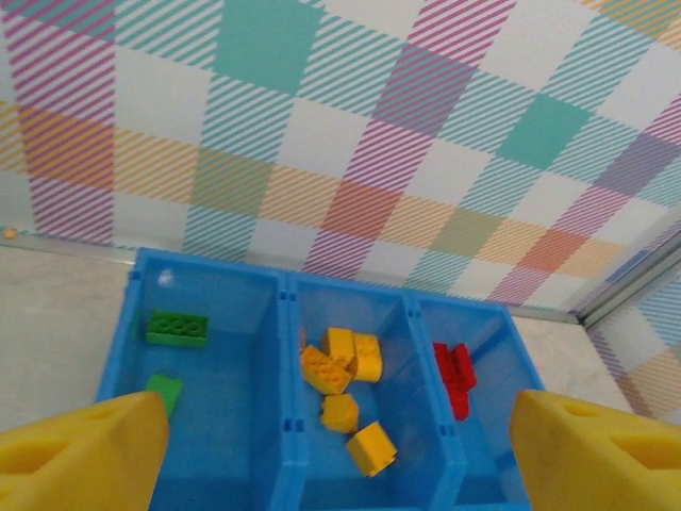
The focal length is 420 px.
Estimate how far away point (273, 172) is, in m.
0.51
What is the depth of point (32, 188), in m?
0.48
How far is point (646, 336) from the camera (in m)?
0.74
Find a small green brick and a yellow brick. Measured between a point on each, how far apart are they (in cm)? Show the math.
Small green brick: pixel (168, 388), depth ~ 40.5 cm
Yellow brick: pixel (372, 449), depth ~ 43.7 cm
Offset in the image plane ~ 21.6 cm
Depth offset = 43.7 - 40.5 = 3.2 cm
Distance = sqrt(offset in the image plane**2 + depth offset**2) = sqrt(21.6**2 + 3.2**2) = 21.8 cm
